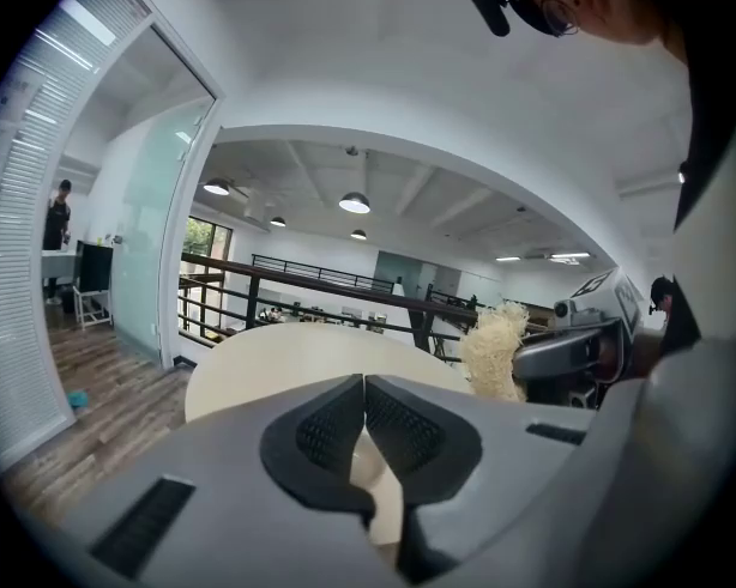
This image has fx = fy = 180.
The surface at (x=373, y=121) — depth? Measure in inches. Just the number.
40.5
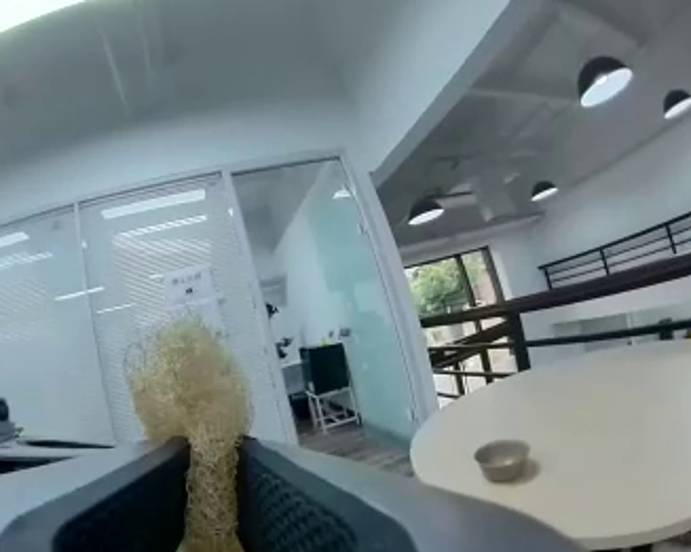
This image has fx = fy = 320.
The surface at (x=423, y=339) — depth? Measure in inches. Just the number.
93.1
